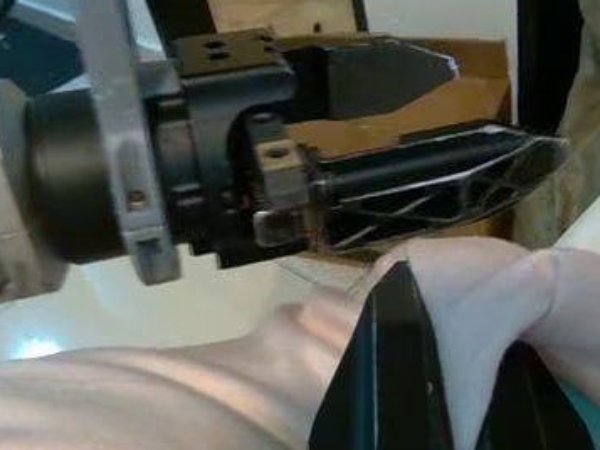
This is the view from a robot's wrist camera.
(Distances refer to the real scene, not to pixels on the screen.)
Straight-line distance, pixel (x=597, y=291) to pixel (x=247, y=91): 11.4 cm.
The actual distance between pixel (x=553, y=381) and pixel (x=483, y=370) is close to 0.8 cm.
Pixel (x=434, y=151) lies at a distance from pixel (x=32, y=230) of about 10.2 cm.
Pixel (x=434, y=151) lies at roughly 16.2 cm from the camera.
From the camera's viewpoint, the farther of pixel (x=597, y=291) and pixel (x=247, y=91) is pixel (x=247, y=91).
The estimated depth of pixel (x=481, y=353) from the camera is 7.6 cm.
